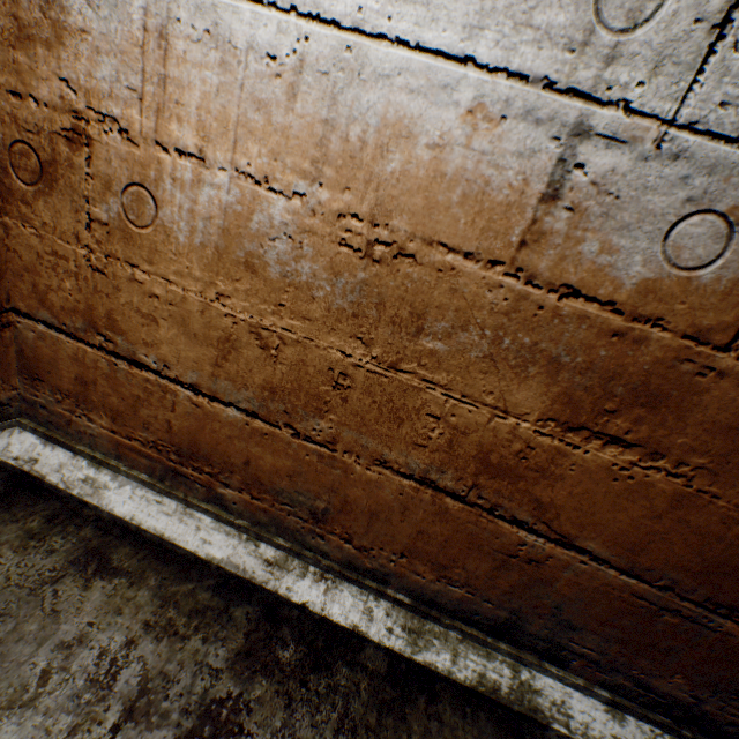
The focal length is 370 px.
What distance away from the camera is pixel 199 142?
0.91m

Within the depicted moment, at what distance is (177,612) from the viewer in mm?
1163

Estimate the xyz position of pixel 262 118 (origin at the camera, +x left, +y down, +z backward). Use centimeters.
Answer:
(25, -58, -86)

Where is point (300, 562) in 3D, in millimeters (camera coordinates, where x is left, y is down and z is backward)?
(241, 679, -1297)

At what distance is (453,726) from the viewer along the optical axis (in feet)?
3.67

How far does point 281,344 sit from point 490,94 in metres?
0.75

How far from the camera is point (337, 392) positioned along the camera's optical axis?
1055 millimetres

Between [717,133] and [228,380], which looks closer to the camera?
[717,133]

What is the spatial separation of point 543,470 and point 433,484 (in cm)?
30

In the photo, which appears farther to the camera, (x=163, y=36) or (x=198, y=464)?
(x=198, y=464)

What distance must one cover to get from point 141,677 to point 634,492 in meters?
1.40

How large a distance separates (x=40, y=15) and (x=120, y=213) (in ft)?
1.50

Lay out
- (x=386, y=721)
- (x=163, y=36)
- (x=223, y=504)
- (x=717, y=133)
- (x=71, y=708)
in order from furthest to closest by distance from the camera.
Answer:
(x=223, y=504) → (x=386, y=721) → (x=71, y=708) → (x=163, y=36) → (x=717, y=133)

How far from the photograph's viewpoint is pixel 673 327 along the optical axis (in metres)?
0.80

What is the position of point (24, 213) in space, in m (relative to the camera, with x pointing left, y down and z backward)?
(1.03, -0.47, -1.11)

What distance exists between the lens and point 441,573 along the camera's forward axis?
119 cm

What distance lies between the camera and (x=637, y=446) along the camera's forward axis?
90 centimetres

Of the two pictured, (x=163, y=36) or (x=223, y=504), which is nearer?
(x=163, y=36)

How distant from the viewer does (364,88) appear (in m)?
0.79

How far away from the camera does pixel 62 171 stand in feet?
3.37

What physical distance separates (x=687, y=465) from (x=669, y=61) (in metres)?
0.85

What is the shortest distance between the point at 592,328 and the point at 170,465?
139 cm

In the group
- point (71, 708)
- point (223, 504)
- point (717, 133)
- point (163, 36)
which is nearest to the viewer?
point (717, 133)
